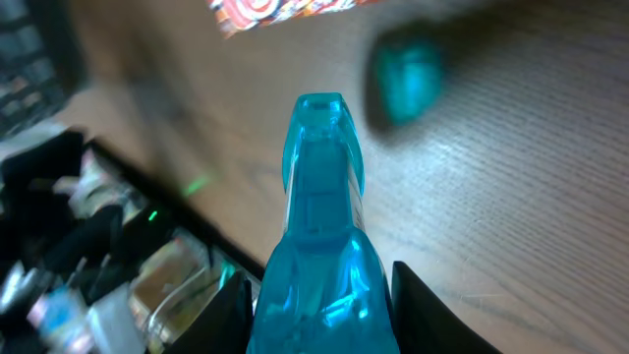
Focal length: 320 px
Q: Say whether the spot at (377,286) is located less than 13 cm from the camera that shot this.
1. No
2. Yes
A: 2
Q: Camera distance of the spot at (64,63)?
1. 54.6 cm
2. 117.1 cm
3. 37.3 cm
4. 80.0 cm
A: 3
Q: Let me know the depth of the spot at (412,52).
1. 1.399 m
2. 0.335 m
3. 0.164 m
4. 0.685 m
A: 3
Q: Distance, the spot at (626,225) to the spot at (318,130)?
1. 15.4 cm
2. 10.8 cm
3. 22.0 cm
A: 1
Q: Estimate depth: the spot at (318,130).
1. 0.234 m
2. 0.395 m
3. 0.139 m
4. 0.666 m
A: 3
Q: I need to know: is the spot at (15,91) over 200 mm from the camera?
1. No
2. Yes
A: 2
